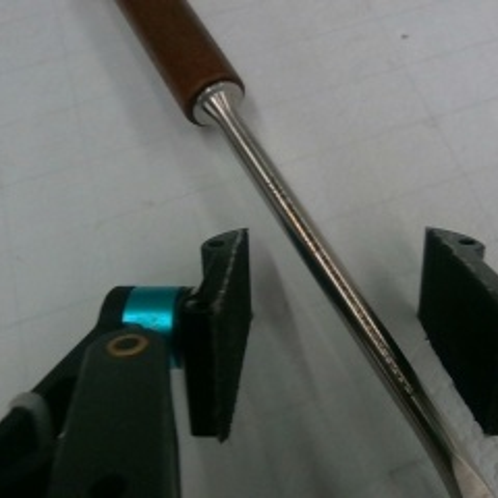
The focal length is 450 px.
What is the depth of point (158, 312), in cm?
7.5
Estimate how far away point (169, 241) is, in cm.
11.6
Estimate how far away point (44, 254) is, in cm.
11.5
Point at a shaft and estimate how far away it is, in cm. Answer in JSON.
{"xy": [220, 96], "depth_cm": 11.5}
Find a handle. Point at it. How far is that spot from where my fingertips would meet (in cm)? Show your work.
Where the fingertips would meet: pixel (325, 274), depth ≈ 11.2 cm
Handle: pixel (194, 67), depth ≈ 11.4 cm
Ahead = object depth - fingertip depth = 11.4 - 11.2 = 0.2 cm
Right of the fingertips ≈ -3.3 cm
Down from the fingertips ≈ -5.3 cm
Distance = √(ahead² + right² + down²) = √(0.2² + (-3.3)² + (-5.3)²) = 6.2 cm
